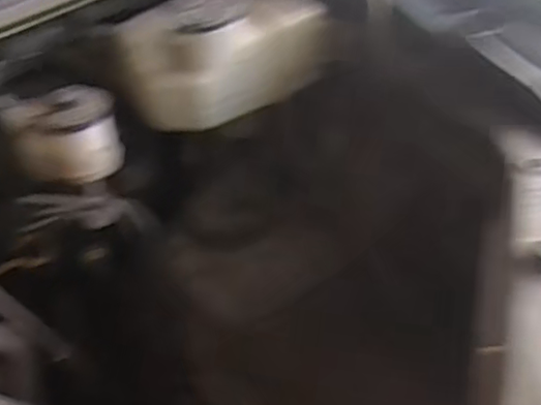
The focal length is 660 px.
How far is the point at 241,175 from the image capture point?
665 mm

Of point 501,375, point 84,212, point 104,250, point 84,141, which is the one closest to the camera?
point 501,375

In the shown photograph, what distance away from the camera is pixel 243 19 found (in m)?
0.554

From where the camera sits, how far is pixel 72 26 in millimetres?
605

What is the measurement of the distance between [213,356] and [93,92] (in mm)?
260

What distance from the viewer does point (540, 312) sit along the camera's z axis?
36.5cm

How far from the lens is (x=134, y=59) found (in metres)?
0.574

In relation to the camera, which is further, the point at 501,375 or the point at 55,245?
the point at 55,245

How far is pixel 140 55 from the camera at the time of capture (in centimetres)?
57.1

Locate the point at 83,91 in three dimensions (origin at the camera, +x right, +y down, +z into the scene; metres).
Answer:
(-0.158, -0.094, 0.551)

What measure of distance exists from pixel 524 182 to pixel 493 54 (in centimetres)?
11.9

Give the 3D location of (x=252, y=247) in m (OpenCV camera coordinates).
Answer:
(-0.017, 0.043, 0.632)

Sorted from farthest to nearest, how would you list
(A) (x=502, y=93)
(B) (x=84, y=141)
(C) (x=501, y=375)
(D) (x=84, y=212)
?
1. (D) (x=84, y=212)
2. (B) (x=84, y=141)
3. (A) (x=502, y=93)
4. (C) (x=501, y=375)

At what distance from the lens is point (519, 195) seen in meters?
0.419

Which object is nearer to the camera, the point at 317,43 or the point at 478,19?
the point at 478,19

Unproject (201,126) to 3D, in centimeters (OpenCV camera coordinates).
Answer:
(-6.3, -6.8, 59.1)

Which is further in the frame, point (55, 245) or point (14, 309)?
point (55, 245)

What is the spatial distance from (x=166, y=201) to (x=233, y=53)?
26.7 cm

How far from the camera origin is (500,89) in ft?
1.623

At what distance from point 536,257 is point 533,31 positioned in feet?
0.663

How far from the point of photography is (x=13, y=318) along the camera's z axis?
0.590 metres

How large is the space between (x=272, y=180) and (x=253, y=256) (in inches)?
3.11

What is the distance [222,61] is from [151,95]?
0.241ft
